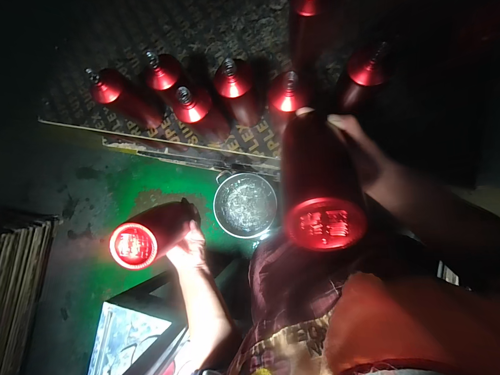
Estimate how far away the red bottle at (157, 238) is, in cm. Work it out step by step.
Edge pixels: (113, 259), (193, 205)
Physical size ≈ 17.7 cm
Size in the image = sqrt((193 - 113)^2 + (259 - 205)^2) = 97 px
Focal length ≈ 220 px
Depth = focal length * physical size / size in the image = 220 * 17.7 / 97 = 40.1 cm
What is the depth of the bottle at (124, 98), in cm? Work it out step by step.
Edge pixels: (85, 71), (163, 118)
Physical size ≈ 22.7 cm
Size in the image = sqrt((163 - 85)^2 + (118 - 71)^2) = 91 px
Depth = focal length * physical size / size in the image = 220 * 22.7 / 91 = 54.9 cm
